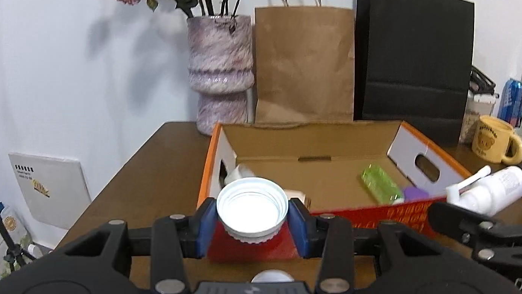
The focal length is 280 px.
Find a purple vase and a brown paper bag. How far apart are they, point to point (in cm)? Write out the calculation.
Purple vase: pixel (220, 63), depth ~ 50.0 cm
Brown paper bag: pixel (304, 46), depth ~ 53.9 cm
Gap across the image ~ 16.8 cm
Depth gap = 53.9 - 50.0 = 3.9 cm
Distance = sqrt(gap across the image**2 + depth gap**2) = sqrt(16.8**2 + 3.9**2) = 17.2 cm
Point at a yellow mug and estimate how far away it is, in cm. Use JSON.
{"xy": [495, 134], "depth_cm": 43.1}
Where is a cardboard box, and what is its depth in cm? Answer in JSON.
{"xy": [319, 160], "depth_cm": 47.7}
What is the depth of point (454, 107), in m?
0.493
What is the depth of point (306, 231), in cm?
10.7
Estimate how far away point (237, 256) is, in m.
0.267
